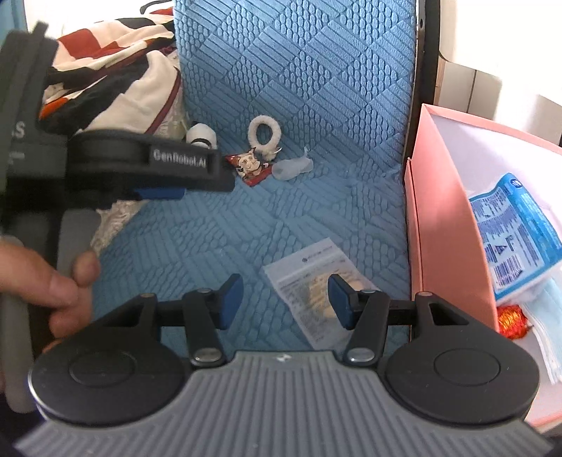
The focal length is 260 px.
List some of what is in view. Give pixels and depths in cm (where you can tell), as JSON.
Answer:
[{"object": "pink box", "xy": [446, 218], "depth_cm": 17.2}, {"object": "clear flat packet", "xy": [309, 281]}]

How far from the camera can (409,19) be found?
0.225 meters

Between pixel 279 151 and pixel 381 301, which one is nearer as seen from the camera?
pixel 381 301

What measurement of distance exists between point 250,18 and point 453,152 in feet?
1.116

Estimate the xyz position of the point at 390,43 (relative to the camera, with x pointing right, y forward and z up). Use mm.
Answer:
(133, 257, 219)

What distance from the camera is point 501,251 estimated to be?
0.199 metres

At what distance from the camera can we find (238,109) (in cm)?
39.3

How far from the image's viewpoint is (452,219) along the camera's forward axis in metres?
0.159

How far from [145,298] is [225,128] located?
38.4cm

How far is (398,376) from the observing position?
0.153 ft

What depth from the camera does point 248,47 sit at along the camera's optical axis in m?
0.317

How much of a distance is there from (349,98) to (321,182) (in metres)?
0.127

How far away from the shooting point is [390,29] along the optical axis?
0.803ft

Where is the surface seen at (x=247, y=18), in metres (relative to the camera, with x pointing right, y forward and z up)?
(-0.054, 0.288, 0.281)

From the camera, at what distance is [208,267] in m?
0.265

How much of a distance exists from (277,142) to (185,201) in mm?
163

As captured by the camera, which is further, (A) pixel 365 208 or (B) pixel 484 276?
(A) pixel 365 208

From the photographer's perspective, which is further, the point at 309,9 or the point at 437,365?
the point at 309,9
